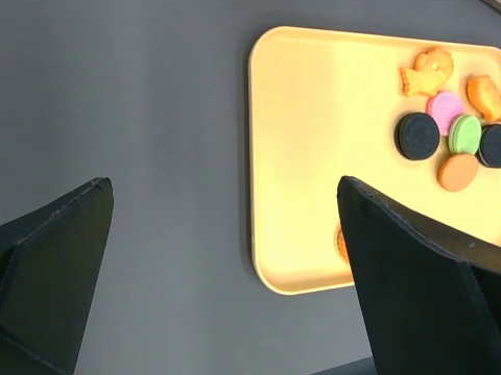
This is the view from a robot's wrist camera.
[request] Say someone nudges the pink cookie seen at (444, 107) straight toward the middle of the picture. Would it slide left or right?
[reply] Left.
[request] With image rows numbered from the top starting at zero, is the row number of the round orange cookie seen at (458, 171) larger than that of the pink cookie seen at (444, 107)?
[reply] Yes.
